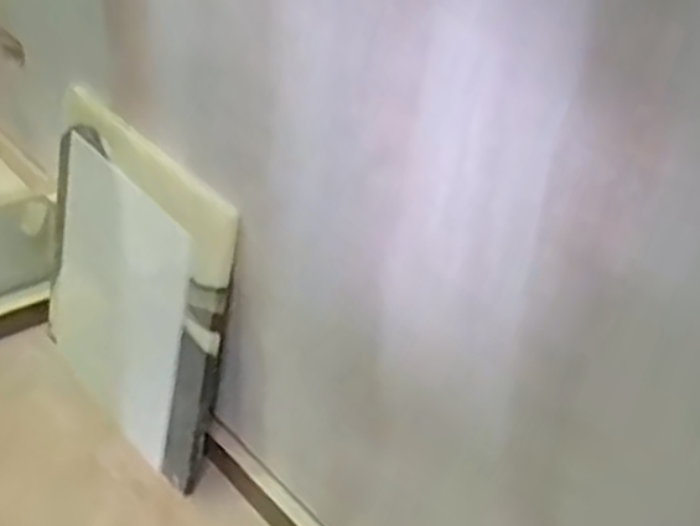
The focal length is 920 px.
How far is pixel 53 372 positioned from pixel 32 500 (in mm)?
212

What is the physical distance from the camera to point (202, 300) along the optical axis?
3.082 ft

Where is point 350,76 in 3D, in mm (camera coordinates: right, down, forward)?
(0, -137, 676)

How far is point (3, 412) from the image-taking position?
1.11 metres

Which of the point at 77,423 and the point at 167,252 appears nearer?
the point at 167,252

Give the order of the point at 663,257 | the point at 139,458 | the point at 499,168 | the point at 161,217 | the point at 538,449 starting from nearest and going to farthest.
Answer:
the point at 663,257 → the point at 499,168 → the point at 538,449 → the point at 161,217 → the point at 139,458

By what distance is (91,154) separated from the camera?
1.06m

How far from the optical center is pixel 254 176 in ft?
2.70

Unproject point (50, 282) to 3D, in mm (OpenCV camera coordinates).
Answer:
(-401, 26, 1236)

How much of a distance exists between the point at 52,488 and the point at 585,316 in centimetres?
66.6

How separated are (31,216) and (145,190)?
1.027ft

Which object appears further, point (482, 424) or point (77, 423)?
point (77, 423)

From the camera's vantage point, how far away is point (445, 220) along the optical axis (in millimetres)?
667

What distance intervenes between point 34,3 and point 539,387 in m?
0.76

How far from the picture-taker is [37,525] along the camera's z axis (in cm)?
95.7

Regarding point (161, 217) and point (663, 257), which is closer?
point (663, 257)

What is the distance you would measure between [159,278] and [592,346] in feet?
1.76

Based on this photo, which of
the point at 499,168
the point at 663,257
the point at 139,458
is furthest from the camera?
the point at 139,458

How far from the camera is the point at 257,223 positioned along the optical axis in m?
0.85

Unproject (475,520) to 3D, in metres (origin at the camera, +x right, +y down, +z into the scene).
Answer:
(0.099, 0.203, 0.729)

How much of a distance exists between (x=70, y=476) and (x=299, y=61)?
0.56 metres

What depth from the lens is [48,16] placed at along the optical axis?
3.450 feet

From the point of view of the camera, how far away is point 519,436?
0.67 metres
